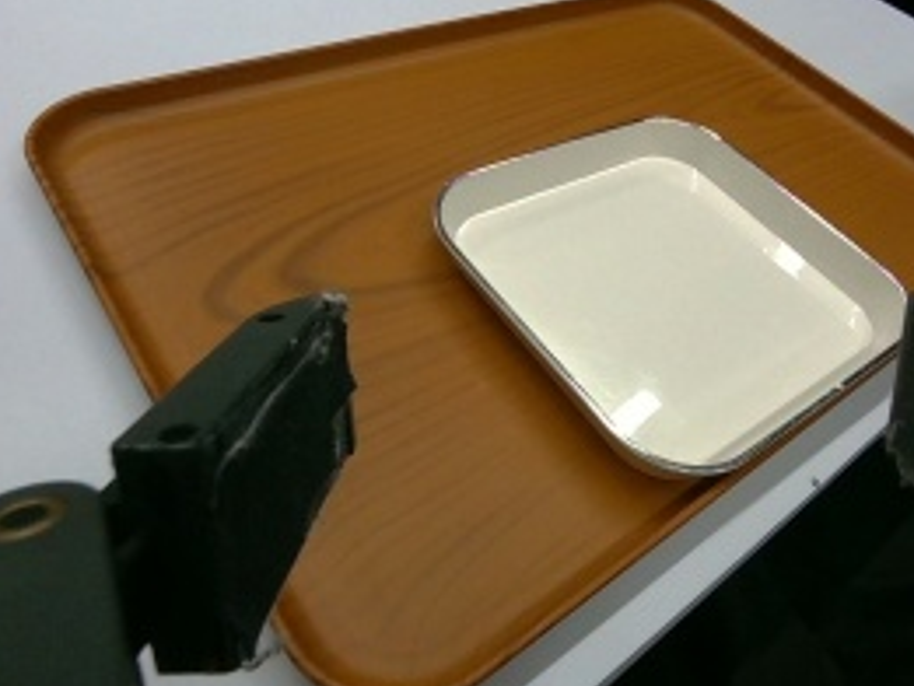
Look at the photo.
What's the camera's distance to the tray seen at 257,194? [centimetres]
around 30cm
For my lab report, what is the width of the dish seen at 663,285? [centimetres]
around 15cm
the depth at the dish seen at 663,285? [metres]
around 0.31m
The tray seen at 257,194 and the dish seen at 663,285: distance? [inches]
around 6in
